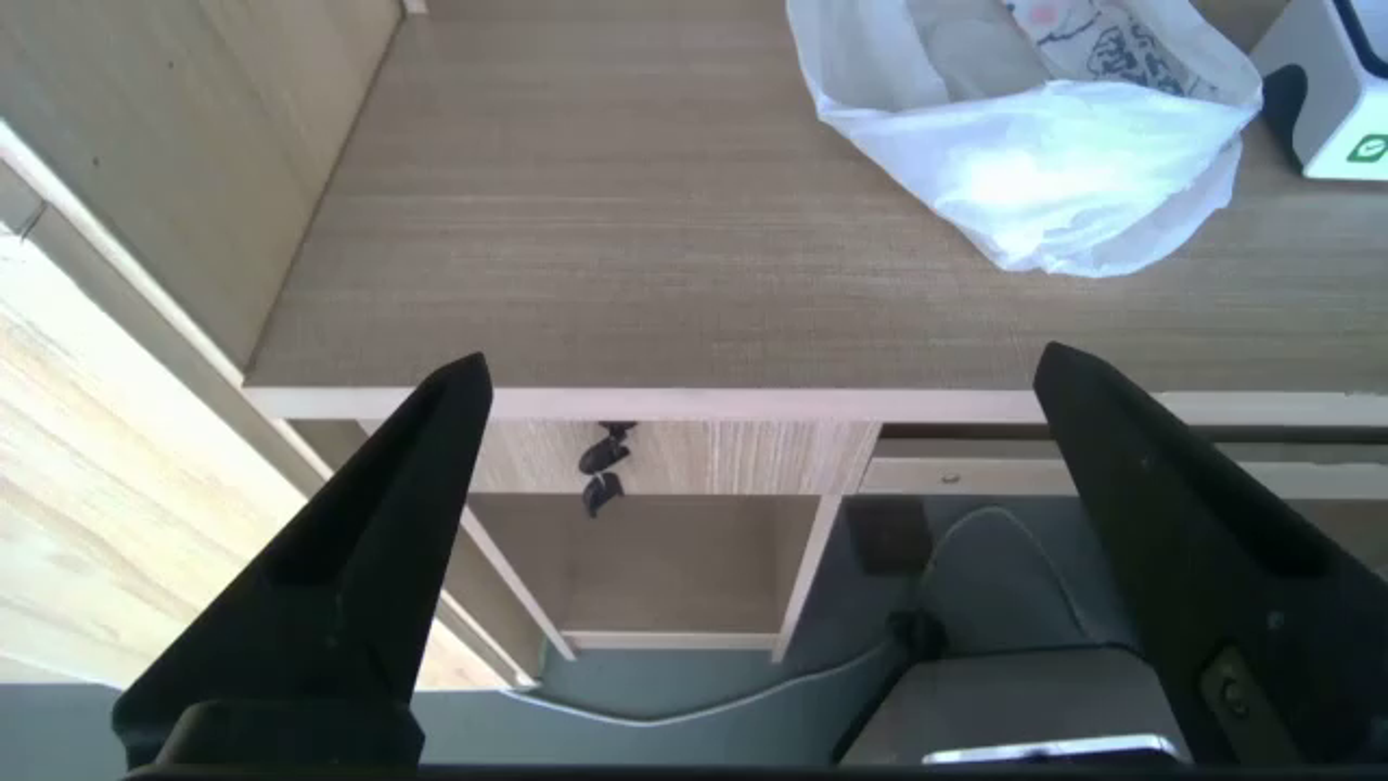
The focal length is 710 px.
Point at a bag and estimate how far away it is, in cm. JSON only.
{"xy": [1052, 111], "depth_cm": 30.4}
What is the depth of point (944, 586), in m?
0.91
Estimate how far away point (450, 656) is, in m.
0.70
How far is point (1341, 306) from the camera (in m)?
0.35
